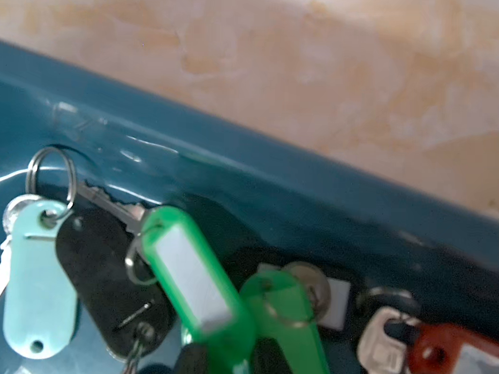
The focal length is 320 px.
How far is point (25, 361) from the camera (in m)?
0.108
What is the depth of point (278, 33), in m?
0.114
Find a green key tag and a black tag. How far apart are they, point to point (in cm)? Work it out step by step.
Green key tag: pixel (273, 292), depth: about 9.6 cm
Black tag: pixel (92, 239), depth: about 10.4 cm
Gap in the image plane: about 5.9 cm
Depth gap = 10.4 - 9.6 = 0.8 cm
Distance = sqrt(gap in the image plane^2 + depth gap^2) = sqrt(5.9^2 + 0.8^2) = 6.0 cm
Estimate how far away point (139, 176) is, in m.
0.104
